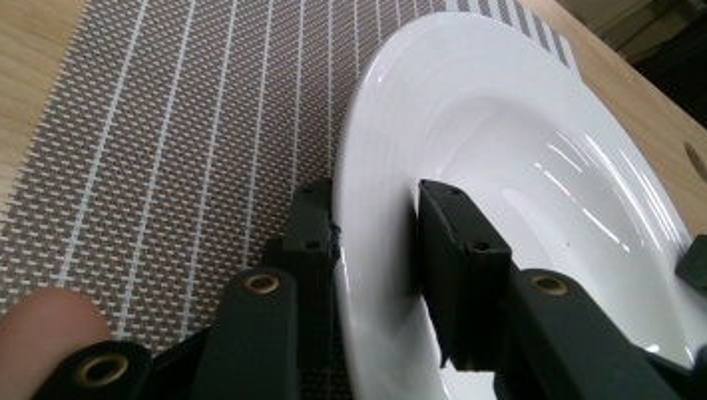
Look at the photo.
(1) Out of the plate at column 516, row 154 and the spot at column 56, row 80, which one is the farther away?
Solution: The plate at column 516, row 154
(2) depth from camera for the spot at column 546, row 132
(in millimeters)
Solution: Around 185 millimeters
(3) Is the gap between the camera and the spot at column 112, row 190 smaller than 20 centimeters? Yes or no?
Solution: Yes
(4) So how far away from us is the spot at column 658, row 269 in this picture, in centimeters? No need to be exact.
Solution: Around 19 centimeters
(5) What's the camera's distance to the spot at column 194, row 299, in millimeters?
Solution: Around 99 millimeters
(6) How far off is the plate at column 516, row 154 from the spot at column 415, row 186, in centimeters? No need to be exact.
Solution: Around 10 centimeters
